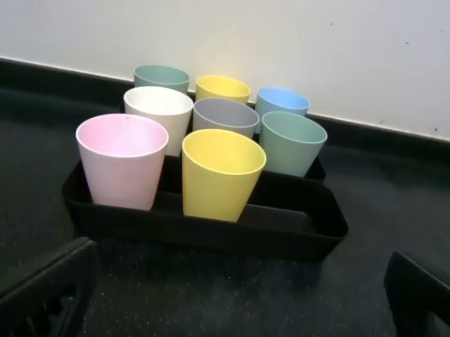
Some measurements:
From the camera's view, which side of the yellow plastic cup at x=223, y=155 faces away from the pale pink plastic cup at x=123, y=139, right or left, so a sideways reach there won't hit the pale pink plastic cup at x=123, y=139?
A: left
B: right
B

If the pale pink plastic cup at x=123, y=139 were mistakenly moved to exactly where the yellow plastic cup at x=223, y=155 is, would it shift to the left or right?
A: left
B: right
B

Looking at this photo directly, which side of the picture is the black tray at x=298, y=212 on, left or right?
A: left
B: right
B

